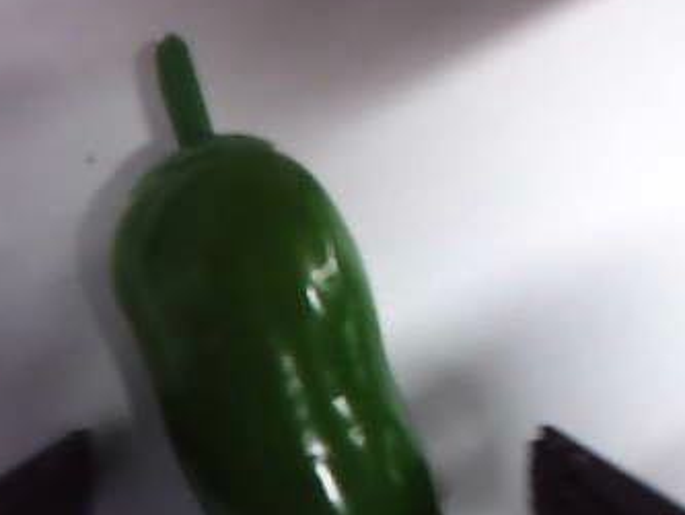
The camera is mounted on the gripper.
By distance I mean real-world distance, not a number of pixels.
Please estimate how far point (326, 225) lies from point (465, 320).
It's about 4.1cm.

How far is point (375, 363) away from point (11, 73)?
Straight line: 6.7cm.

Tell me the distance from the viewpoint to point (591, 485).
11.1cm or so.

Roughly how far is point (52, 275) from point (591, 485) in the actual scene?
approx 7.9cm

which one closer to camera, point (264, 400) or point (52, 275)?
Point (264, 400) is in front.

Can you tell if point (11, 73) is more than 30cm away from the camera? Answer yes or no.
no

